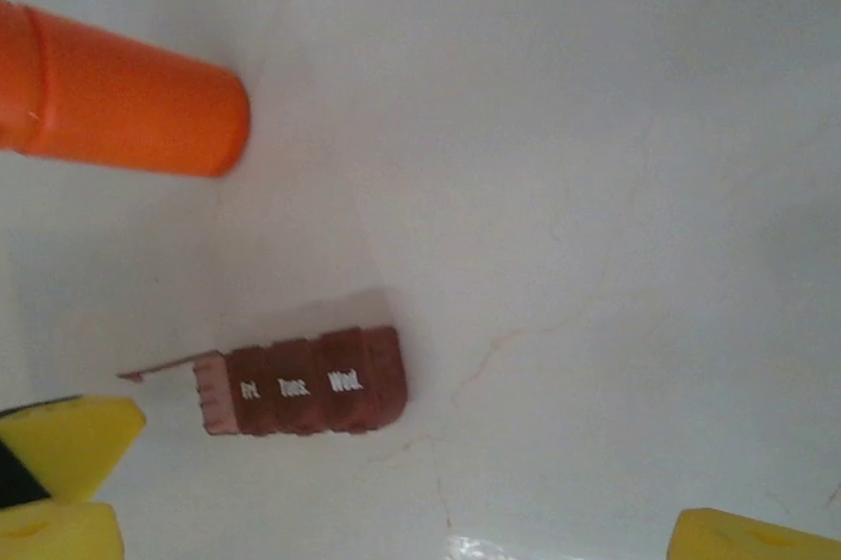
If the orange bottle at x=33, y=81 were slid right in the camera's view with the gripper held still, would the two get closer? yes
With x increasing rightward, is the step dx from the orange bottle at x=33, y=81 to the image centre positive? yes
